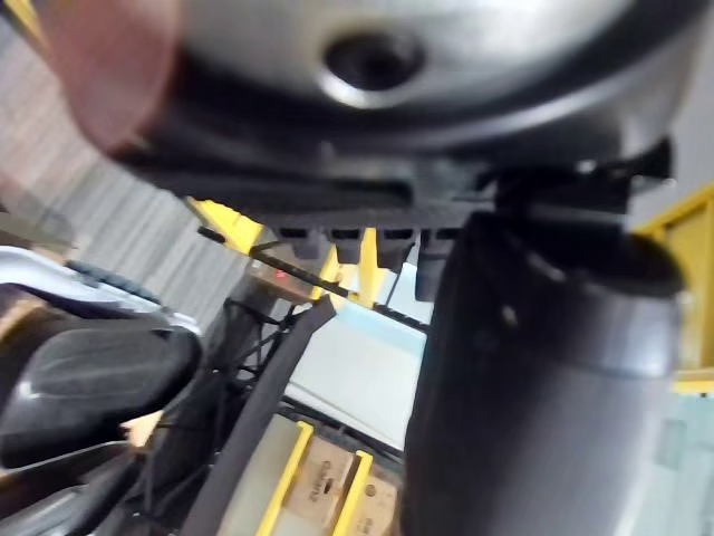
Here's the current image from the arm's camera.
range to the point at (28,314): 27.8 centimetres
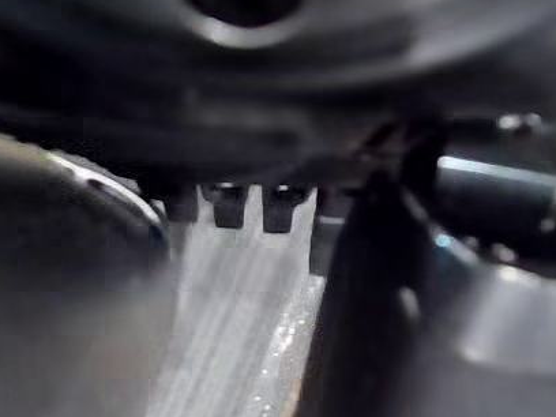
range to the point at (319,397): 5.9 centimetres
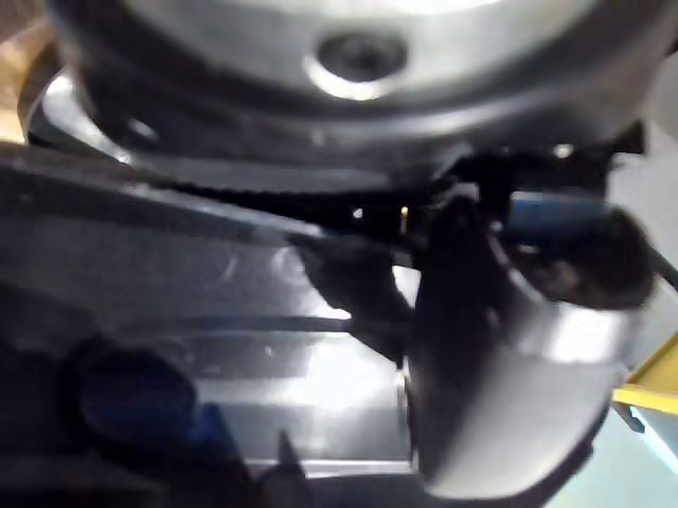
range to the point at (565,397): 4.6 centimetres
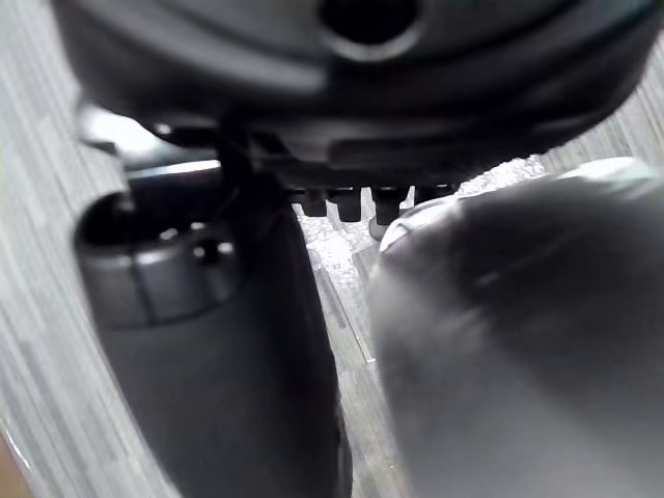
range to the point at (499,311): 8.0 centimetres
